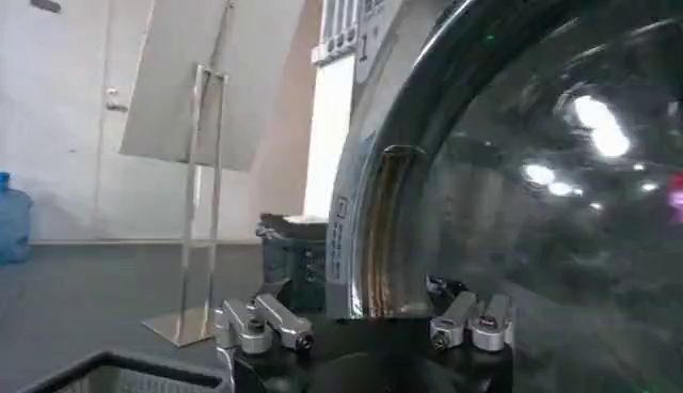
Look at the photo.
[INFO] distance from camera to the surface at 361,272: 1.2 feet
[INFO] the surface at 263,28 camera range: 4.9 feet
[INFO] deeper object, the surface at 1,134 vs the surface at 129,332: the surface at 1,134
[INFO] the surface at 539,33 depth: 0.9 feet
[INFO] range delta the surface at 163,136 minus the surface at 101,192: -4.5 feet
